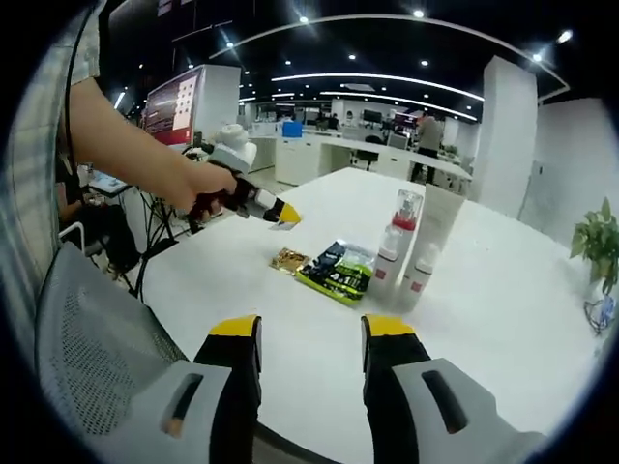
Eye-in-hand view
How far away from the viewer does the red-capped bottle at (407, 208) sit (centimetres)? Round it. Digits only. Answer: 27
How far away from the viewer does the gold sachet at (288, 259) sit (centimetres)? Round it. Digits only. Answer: 39
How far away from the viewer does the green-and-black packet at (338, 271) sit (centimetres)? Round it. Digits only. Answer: 36
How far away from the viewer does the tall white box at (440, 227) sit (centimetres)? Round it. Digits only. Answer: 24
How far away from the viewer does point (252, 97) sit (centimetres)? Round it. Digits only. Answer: 468
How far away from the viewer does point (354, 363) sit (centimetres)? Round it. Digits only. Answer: 21
